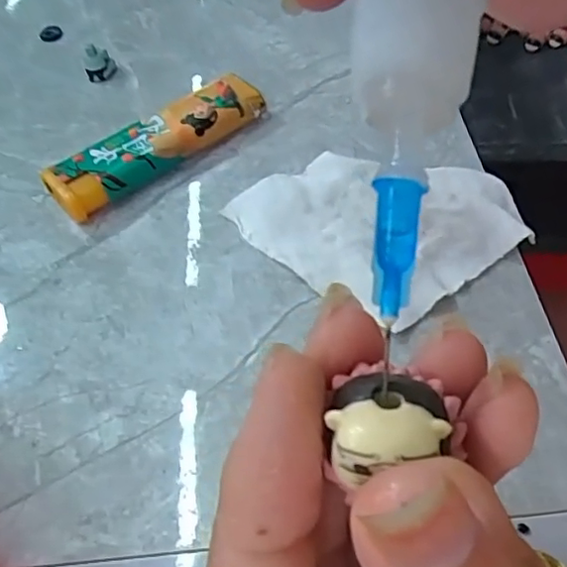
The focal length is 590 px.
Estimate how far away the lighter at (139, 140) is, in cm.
20.0
